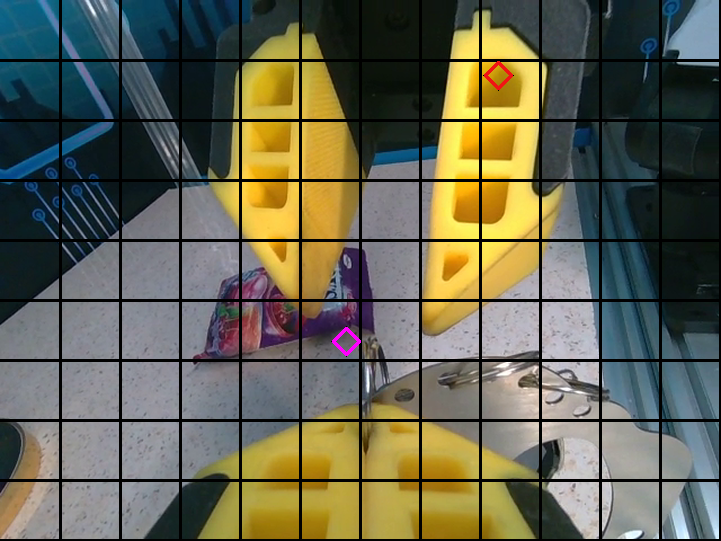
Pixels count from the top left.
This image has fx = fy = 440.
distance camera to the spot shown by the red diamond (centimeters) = 9.0
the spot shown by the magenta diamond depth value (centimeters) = 38.5
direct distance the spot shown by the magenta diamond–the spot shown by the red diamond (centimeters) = 31.5
